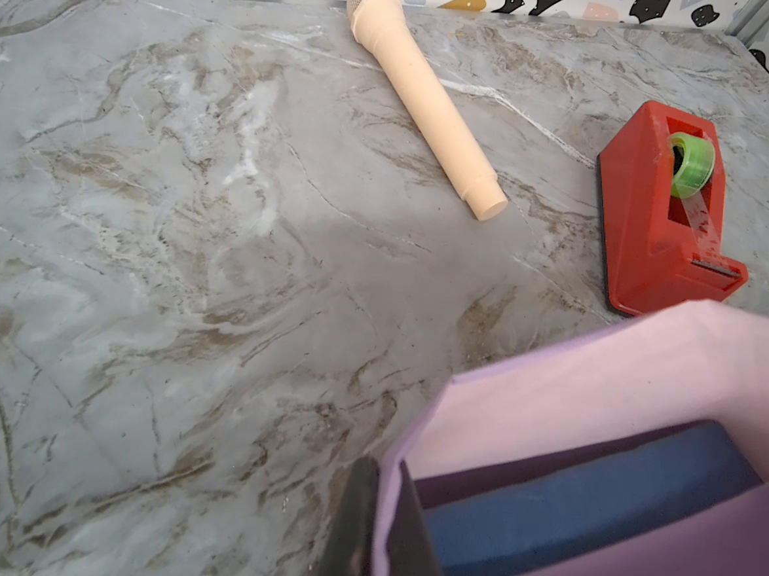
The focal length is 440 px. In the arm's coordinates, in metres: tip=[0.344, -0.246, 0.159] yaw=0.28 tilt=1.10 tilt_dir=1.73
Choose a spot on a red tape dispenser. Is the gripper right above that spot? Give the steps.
Red tape dispenser: at (661, 216)
Going straight down, the gripper lands at: (311, 538)
Offset right in the picture ≈ 0.216 m
Offset up in the picture ≈ 0.168 m
Picture right, in the arm's axes = (cos(yaw), sin(yaw)) = (cos(0.28), sin(0.28)) = (0.961, 0.276)
Picture up, in the arm's axes = (-sin(yaw), cos(yaw)) = (-0.276, 0.961)
Move = offset right · picture right + offset up · picture up = 0.216 · (0.961, 0.276) + 0.168 · (-0.276, 0.961) = (0.161, 0.221) m
Goal = tip + move = (0.344, -0.246) + (0.161, 0.221) = (0.505, -0.025) m
Length of the move = √(0.161² + 0.221²) = 0.273 m
Lined up (within 0.02 m)? 0.273 ≥ 0.02, so no
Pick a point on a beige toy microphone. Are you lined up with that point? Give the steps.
Beige toy microphone: at (420, 94)
Going straight down, the gripper lands at: (311, 538)
Offset right in the picture ≈ 0.060 m
Offset up in the picture ≈ 0.276 m
Picture right, in the arm's axes = (cos(yaw), sin(yaw)) = (cos(0.28), sin(0.28)) = (0.961, 0.276)
Picture up, in the arm's axes = (-sin(yaw), cos(yaw)) = (-0.276, 0.961)
Move = offset right · picture right + offset up · picture up = 0.060 · (0.961, 0.276) + 0.276 · (-0.276, 0.961) = (-0.019, 0.282) m
Goal = tip + move = (0.344, -0.246) + (-0.019, 0.282) = (0.325, 0.036) m
Length of the move = √((-0.019)² + 0.282²) = 0.283 m
Lined up (within 0.02 m)? 0.283 ≥ 0.02, so no
